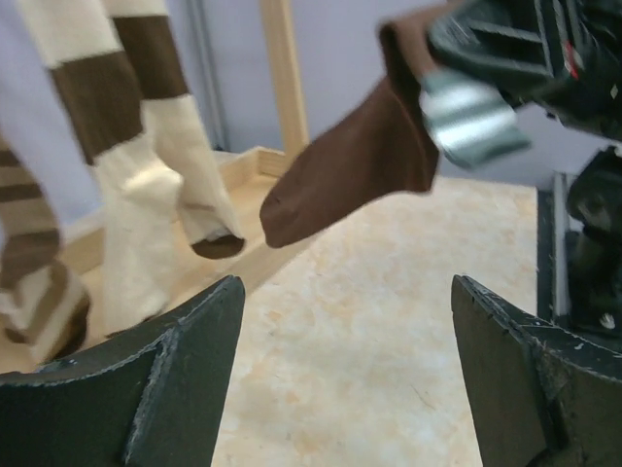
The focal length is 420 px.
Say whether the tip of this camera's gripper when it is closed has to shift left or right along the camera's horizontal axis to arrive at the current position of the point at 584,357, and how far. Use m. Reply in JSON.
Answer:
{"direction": "right", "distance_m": 0.040}

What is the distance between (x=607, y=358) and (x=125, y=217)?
0.335 metres

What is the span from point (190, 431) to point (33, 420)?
55 mm

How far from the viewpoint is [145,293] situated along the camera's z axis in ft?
1.211

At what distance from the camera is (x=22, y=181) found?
0.920 feet

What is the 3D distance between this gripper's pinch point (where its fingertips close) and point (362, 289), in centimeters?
36.4

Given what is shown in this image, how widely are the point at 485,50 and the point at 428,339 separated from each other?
0.303m

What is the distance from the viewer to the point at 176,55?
1.172 ft

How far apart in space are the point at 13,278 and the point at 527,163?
0.762m

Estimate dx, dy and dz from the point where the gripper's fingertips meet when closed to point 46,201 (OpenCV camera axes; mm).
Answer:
(-185, -40, 138)

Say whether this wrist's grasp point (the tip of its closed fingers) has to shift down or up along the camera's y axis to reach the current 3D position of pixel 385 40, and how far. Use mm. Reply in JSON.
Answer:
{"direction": "up", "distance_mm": 109}

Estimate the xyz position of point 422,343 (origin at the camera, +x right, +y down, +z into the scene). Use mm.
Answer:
(115, 113, 423)

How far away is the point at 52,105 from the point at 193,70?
12.55 inches

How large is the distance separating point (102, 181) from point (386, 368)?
0.292 metres

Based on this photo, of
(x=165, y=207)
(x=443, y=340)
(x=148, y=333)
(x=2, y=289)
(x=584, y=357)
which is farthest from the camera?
(x=443, y=340)

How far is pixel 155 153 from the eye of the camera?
0.382 meters

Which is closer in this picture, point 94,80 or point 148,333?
point 148,333

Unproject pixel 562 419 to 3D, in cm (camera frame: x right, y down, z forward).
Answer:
(4.3, 3.2, 6.8)

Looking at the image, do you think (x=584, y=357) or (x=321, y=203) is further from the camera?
(x=321, y=203)

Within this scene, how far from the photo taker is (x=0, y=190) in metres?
0.287

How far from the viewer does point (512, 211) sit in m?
0.629

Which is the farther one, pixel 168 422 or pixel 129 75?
pixel 129 75

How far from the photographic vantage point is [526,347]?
8.3 centimetres

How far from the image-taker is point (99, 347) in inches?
3.58

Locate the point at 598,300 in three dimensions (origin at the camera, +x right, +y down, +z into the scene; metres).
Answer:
(0.311, 0.072, 0.428)

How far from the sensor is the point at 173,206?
1.205 feet

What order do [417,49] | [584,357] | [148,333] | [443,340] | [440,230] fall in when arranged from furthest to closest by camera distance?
[440,230] → [443,340] → [417,49] → [148,333] → [584,357]
